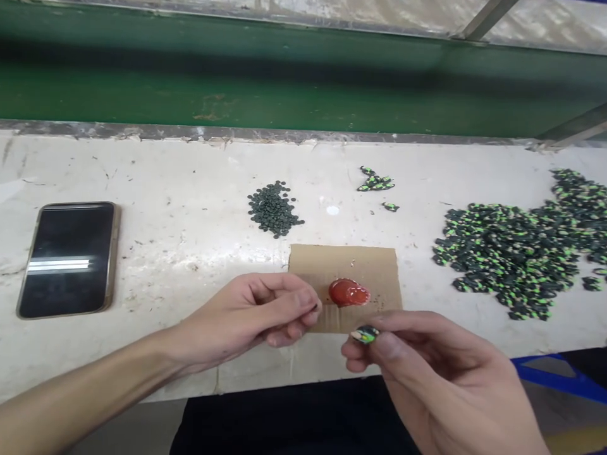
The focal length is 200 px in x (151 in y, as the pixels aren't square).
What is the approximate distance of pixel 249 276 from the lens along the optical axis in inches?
6.53

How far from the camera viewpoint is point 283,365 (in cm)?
20.6

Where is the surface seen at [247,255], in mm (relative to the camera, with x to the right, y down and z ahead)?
(-69, 46, 237)

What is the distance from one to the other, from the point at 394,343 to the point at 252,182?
26.1cm

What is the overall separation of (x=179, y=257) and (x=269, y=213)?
131 millimetres

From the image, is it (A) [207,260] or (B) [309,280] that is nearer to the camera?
(A) [207,260]

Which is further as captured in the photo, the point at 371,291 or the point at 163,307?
the point at 371,291

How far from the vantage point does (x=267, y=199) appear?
26.1cm

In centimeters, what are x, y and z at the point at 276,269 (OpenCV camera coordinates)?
(-3.4, 6.9, 24.1)

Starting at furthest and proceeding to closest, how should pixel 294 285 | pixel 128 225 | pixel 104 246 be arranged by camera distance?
pixel 128 225 → pixel 104 246 → pixel 294 285

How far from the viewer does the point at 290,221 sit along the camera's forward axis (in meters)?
0.265

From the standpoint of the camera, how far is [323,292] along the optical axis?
0.244 metres

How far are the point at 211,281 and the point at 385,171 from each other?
32.7 centimetres

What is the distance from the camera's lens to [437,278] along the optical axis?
29.2 cm

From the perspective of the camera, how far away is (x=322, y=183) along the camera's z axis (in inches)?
11.93

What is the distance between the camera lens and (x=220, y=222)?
242mm

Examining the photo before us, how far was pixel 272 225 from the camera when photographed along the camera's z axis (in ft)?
0.830

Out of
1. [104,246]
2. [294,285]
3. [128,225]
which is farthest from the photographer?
[128,225]

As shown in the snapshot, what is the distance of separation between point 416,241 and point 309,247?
15.5 cm

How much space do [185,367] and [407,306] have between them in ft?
0.813

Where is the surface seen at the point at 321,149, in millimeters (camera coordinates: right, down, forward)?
(27, -164, 325)

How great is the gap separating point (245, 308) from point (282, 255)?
120mm
